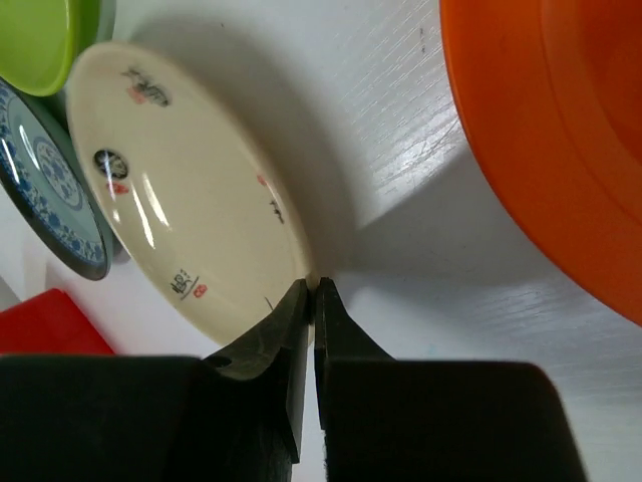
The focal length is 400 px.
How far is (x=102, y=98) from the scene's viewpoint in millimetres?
169

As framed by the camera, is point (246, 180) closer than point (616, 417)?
No

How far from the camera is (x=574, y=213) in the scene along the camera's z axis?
8.6 centimetres

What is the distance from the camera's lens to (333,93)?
0.393ft

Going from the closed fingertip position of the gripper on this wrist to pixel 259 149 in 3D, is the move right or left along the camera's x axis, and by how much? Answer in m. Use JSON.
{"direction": "left", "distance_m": 0.019}

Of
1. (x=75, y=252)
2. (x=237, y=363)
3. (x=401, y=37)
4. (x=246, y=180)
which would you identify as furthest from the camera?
(x=75, y=252)

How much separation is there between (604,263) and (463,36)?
0.057m

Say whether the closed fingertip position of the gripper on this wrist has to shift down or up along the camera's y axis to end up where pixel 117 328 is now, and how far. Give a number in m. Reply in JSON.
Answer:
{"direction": "down", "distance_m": 0.069}

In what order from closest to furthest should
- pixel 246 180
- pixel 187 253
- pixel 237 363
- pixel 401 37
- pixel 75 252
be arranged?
pixel 237 363 < pixel 401 37 < pixel 246 180 < pixel 187 253 < pixel 75 252

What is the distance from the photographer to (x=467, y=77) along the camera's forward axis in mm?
81

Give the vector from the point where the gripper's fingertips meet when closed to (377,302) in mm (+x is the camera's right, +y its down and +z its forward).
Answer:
(24, 6, 3)

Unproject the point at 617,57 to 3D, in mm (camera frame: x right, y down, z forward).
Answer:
(57, -36, 77)

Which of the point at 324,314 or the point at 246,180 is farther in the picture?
the point at 246,180

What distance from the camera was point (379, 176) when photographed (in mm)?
124

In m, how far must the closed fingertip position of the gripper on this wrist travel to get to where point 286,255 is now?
0.021

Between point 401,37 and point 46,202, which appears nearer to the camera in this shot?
point 401,37

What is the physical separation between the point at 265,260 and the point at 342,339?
0.092 m

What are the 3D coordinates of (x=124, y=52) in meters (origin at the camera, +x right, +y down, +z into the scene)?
(-0.074, -0.067, 0.141)

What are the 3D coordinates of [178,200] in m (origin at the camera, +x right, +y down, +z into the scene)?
(-0.074, -0.018, 0.191)

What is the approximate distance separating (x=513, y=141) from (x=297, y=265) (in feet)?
0.281

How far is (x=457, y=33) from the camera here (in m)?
0.079

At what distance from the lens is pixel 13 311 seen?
1.279ft

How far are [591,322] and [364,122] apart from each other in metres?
0.085

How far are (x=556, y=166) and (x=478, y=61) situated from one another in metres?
0.028

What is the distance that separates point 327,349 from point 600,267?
62mm

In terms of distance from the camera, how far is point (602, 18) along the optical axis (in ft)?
0.248

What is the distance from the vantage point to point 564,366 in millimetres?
118
